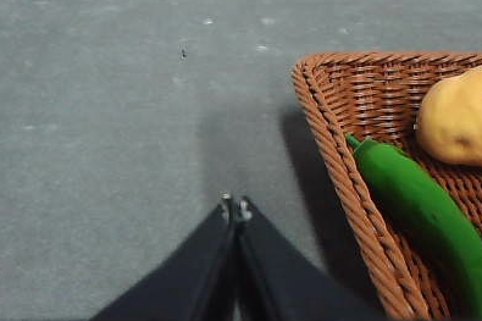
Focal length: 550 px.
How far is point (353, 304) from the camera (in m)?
0.083
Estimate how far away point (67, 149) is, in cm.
37.6
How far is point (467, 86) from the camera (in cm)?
33.8
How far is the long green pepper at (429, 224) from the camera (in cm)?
28.9
